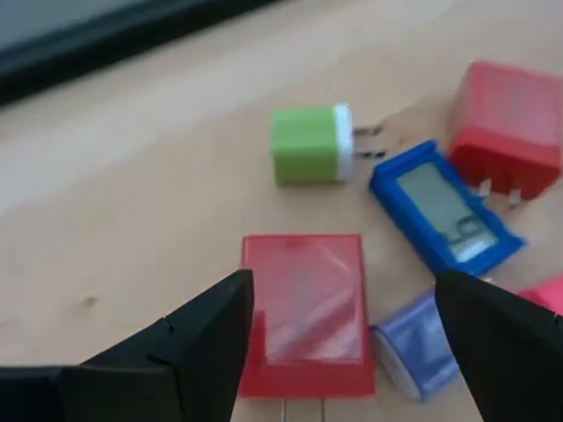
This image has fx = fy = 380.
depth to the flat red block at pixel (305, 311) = 127 mm
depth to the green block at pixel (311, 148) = 160 mm
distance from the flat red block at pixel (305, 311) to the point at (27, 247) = 129 mm
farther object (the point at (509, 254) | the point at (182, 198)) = the point at (182, 198)
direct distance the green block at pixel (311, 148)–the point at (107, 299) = 105 mm
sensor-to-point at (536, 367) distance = 63 mm
